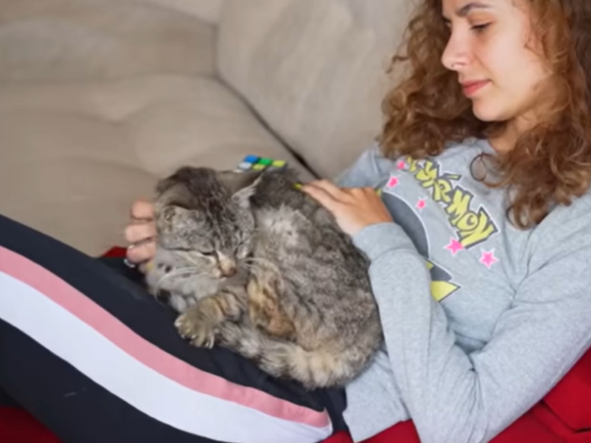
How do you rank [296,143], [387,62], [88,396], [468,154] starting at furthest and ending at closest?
[296,143] → [387,62] → [468,154] → [88,396]

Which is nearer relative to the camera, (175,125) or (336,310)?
(336,310)

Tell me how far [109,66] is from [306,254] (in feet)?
4.37

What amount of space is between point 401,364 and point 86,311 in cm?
42

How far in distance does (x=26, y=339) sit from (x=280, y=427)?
353 mm

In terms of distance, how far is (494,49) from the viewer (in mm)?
1190

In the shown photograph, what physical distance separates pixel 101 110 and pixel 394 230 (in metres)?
1.18

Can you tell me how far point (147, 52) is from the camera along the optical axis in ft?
7.84

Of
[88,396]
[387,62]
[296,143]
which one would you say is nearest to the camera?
[88,396]

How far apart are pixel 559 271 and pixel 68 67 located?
170 centimetres

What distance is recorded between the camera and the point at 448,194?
1.31 meters

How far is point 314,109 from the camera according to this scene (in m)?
1.87

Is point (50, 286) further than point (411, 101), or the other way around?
point (411, 101)

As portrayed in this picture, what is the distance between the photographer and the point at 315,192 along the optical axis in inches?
53.4

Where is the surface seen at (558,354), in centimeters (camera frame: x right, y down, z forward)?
(34, 17, 108)

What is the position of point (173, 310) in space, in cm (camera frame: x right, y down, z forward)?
(-18, 13, 124)

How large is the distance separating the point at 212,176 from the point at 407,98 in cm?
37

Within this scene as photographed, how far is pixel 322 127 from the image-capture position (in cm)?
184

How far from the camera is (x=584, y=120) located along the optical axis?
117 centimetres

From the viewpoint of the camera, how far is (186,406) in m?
1.07

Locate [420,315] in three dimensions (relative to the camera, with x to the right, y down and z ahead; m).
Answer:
(0.17, 0.13, 1.13)

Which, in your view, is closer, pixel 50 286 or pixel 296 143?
pixel 50 286

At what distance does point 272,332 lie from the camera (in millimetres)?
1241
